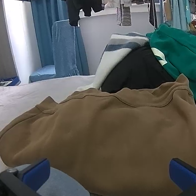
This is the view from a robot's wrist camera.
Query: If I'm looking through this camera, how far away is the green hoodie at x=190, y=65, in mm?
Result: Roughly 562 mm.
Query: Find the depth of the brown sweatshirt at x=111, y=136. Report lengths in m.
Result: Roughly 0.357 m.
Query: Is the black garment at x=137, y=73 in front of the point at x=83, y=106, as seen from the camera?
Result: Nope.
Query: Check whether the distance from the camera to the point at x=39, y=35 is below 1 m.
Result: Nope.
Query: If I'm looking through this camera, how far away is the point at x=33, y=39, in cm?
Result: Roughly 227.1 cm.
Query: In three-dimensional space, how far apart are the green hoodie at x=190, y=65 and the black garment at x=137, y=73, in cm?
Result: Roughly 18.4 cm.
